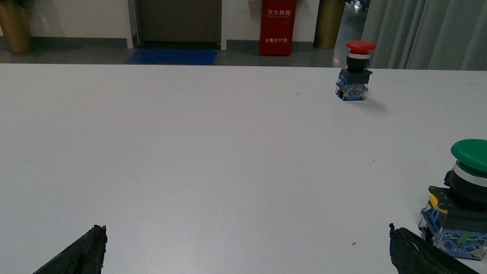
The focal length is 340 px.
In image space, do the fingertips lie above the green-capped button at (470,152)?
No.

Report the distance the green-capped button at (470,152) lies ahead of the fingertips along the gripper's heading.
Close to 4.0 in.

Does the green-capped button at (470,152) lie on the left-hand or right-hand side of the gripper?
That's right.

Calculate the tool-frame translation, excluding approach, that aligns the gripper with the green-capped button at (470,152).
Move the gripper 5.7 in right and 1.1 in down.

